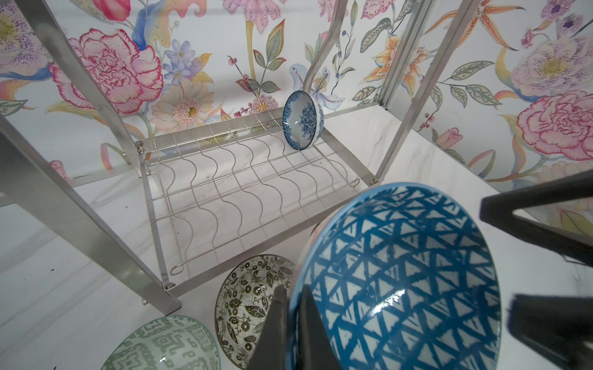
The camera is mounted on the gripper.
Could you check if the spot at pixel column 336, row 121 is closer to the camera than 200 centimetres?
yes
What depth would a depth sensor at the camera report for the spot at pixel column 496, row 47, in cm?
approximately 49.2 centimetres
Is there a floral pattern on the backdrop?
Yes, the backdrop is covered in colorful flowers and leaves.
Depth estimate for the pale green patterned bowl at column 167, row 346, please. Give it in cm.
approximately 24.4 centimetres
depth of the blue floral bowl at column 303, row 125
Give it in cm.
approximately 50.3 centimetres
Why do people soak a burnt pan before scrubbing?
To loosen the stuck-on food
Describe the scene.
A gripper holds a blue and white patterned bowl close to the camera, above a white surface. Behind it is a metal wire rack with a small bowl in it, and two green patterned dishes sit in front of the rack. The backdrop is decorated with large, colorful flowers.
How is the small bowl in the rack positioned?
Standing on its side
